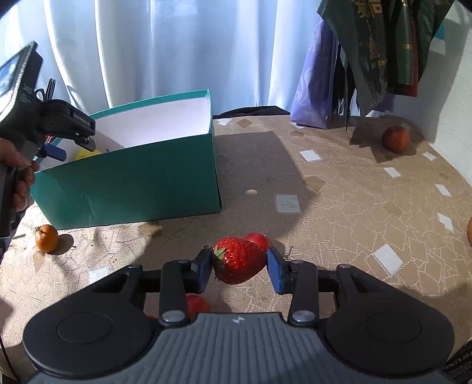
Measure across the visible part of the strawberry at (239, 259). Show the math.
Actual span ~ 2.7 cm
Edge pixels: (239, 237), (239, 283)
Span in pixels = 283 - 237 = 46 px
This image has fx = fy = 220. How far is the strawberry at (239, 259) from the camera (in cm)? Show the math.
Depth = focal length * actual span / span in pixels = 220 * 2.7 / 46 = 12.9 cm
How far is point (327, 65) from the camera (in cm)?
38.1
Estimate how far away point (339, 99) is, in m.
0.461
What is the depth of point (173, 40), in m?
0.451
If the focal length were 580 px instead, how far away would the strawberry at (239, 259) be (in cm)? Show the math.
Depth = focal length * actual span / span in pixels = 580 * 2.7 / 46 = 34.0 cm
